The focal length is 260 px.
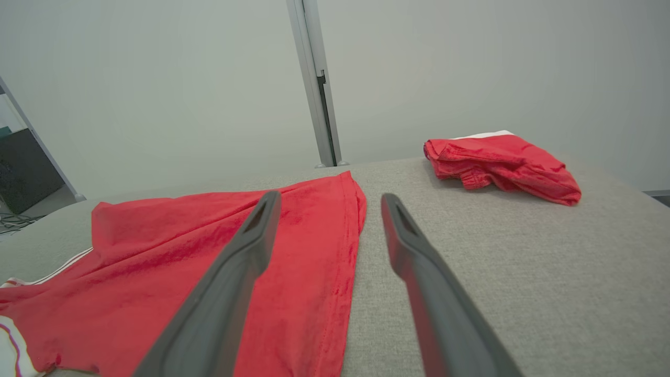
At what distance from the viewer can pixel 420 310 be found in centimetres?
6.9

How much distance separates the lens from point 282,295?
0.212 metres

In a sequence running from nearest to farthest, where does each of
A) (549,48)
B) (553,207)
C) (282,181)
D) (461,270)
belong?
(461,270) < (553,207) < (282,181) < (549,48)

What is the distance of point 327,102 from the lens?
0.695 metres

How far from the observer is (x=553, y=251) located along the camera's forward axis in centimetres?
22.5

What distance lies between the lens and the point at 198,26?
2.065ft

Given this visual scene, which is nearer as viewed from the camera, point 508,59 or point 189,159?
point 508,59

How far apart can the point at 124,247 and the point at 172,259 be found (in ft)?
0.211

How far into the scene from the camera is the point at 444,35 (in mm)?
583

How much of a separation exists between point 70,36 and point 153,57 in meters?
0.257

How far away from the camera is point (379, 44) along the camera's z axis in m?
0.609

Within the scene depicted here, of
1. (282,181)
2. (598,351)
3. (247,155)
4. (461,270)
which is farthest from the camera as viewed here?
(247,155)

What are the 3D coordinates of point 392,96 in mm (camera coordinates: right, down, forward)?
(150, -231, 665)

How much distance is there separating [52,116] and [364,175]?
3.573ft

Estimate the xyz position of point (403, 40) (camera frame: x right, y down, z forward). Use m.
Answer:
(0.162, -0.341, 0.599)

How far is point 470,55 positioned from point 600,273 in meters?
0.561

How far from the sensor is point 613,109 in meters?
0.612

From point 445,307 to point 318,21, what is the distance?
0.683m

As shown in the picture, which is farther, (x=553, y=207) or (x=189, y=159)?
(x=189, y=159)

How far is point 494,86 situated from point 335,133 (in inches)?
16.44

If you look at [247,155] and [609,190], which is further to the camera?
[247,155]

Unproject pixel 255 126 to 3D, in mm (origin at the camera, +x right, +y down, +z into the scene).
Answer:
(-231, -172, 746)

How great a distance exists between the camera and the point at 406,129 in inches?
27.70
